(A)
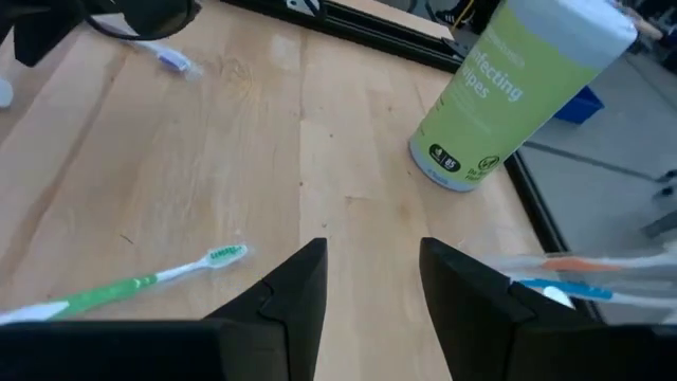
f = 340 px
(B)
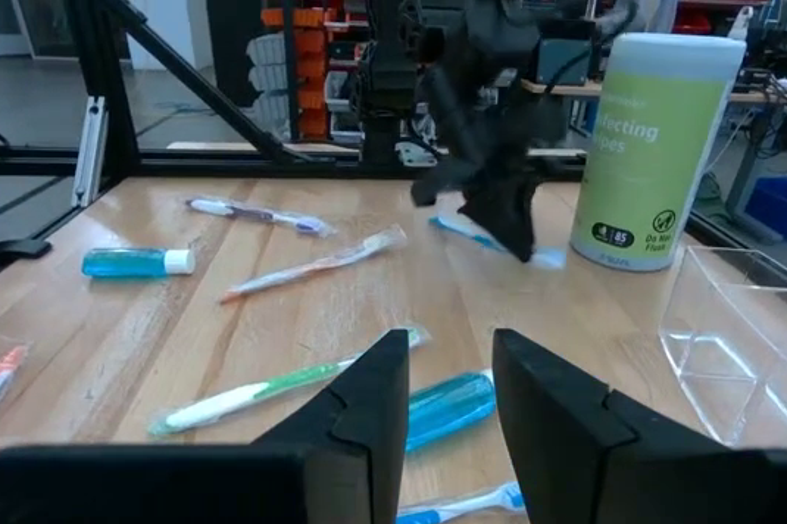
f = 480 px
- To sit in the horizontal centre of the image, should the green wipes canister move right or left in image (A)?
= left
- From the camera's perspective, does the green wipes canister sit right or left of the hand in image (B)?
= right
